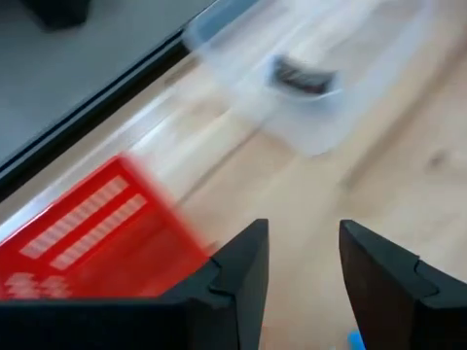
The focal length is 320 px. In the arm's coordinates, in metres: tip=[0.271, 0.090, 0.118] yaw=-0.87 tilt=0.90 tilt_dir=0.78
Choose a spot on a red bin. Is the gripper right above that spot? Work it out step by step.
Red bin: at (89, 238)
Where the gripper would land: (310, 299)
Gap right in the image ≈ -0.167 m
Gap up in the image ≈ 0.043 m
Image right, in the arm's axes = (cos(yaw), sin(yaw)) = (cos(-0.87), sin(-0.87)) = (0.645, -0.764)
Image up, in the arm's axes = (-sin(yaw), cos(yaw)) = (0.764, 0.645)
Move = gap right × image right + gap up × image up = -0.167 × (0.645, -0.764) + 0.043 × (0.764, 0.645) = (-0.075, 0.155) m
Target = tip + move = (0.271, 0.090) + (-0.075, 0.155) = (0.196, 0.245) m
Distance to move = √((-0.075)² + 0.155²) = 0.172 m
Lined up (within 0.02 m)? 0.172 ≥ 0.02, so no
